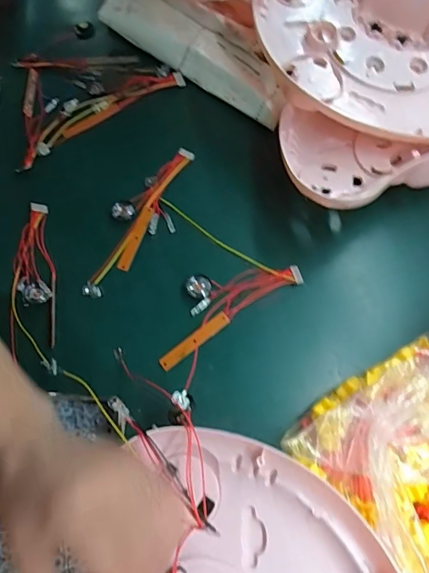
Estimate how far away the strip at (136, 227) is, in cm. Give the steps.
Edges: (183, 148), (95, 297)
Physical size ≈ 19.5 cm
Size in pixels = sqrt((183 - 95)^2 + (297 - 148)^2) = 173 px
Focal length ≈ 450 px
Distance from the camera = focal length * physical size / size in pixels = 450 * 19.5 / 173 = 50.7 cm
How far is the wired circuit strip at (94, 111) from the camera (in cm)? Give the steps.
Edges: (18, 168), (182, 80)
Physical size ≈ 24.7 cm
Size in pixels = sqrt((182 - 18)^2 + (168 - 80)^2) = 186 px
Distance from the camera = focal length * physical size / size in pixels = 450 * 24.7 / 186 = 59.8 cm
